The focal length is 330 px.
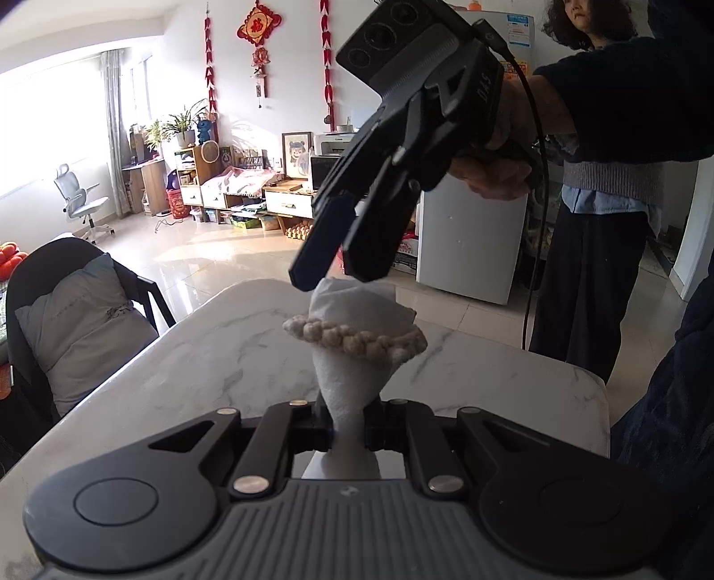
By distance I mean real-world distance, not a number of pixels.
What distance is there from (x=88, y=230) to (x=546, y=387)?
4893 mm

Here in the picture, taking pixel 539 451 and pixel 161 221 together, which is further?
pixel 161 221

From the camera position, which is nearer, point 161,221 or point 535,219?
point 535,219

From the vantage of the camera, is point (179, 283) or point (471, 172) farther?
point (179, 283)

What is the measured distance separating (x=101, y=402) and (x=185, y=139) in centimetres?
347.1

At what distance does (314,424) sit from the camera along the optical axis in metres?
0.098

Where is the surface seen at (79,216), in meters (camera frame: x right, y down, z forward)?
(-3.337, -1.153, 2.977)

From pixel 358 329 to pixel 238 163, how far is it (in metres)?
3.439

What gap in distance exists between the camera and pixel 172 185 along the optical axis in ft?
10.954

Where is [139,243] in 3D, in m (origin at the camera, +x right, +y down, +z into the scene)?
(-2.270, -0.716, 3.044)

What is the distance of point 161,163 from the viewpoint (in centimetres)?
347.2

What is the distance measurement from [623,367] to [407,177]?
6.156ft

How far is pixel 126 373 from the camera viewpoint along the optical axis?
0.366 metres

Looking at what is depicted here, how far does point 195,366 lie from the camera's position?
0.379m

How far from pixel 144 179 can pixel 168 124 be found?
1095mm

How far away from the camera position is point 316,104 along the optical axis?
2.300 metres

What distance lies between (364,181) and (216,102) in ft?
11.445

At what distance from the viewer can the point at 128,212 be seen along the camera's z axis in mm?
3978

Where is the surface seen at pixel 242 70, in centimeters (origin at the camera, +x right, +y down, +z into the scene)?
(-98.3, -220.4, 236.0)

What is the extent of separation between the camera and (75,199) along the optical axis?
2940 mm

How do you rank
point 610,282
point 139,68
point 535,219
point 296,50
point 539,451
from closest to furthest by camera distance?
point 539,451 → point 610,282 → point 535,219 → point 296,50 → point 139,68

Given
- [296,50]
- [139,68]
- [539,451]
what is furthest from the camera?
[139,68]

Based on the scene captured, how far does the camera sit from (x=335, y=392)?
10.0 centimetres
